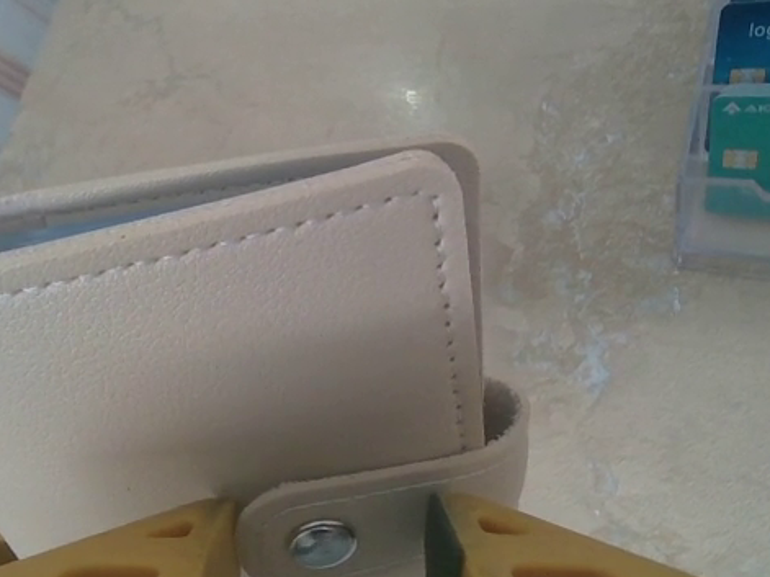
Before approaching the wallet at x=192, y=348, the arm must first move 16mm to the left and 34mm up.
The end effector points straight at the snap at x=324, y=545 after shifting 2mm to the left and 0mm down.
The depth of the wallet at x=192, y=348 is 72mm.
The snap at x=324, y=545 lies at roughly 91mm from the camera.
